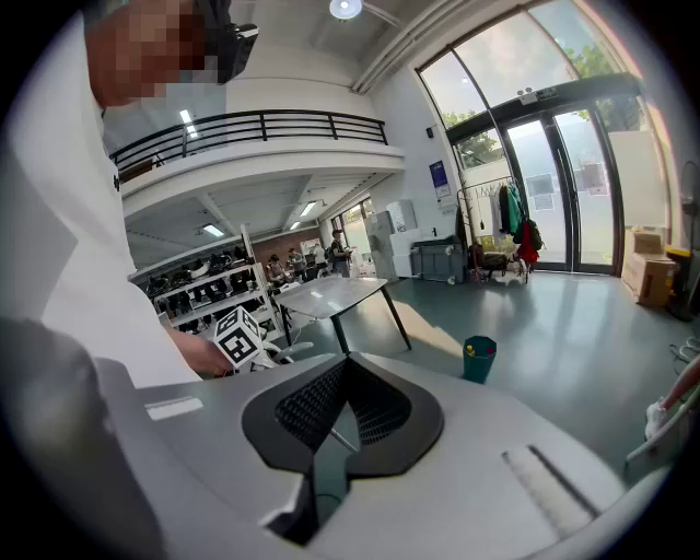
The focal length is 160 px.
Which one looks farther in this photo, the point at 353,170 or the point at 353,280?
the point at 353,170

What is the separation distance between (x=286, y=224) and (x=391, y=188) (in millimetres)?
3486

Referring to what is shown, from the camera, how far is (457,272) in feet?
7.932

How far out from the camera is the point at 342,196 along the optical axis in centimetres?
485.4

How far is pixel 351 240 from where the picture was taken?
5.789 m

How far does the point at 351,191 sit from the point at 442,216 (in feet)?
9.275

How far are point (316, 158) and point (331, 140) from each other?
0.433 m

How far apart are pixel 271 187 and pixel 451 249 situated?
3495 mm

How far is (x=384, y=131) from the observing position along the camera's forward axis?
2991mm

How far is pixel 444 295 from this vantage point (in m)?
2.189

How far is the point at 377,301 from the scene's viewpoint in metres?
2.726

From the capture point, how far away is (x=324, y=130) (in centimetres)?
237.2

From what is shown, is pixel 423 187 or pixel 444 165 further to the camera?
pixel 423 187

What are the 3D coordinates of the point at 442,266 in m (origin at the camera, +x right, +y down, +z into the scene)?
(1.596, -0.164, 2.646)

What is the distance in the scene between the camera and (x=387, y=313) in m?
2.234

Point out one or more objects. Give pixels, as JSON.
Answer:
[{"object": "railed gallery", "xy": [253, 126]}]

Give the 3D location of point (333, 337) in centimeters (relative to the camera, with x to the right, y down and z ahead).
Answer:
(-20.9, 75.8, 195.6)
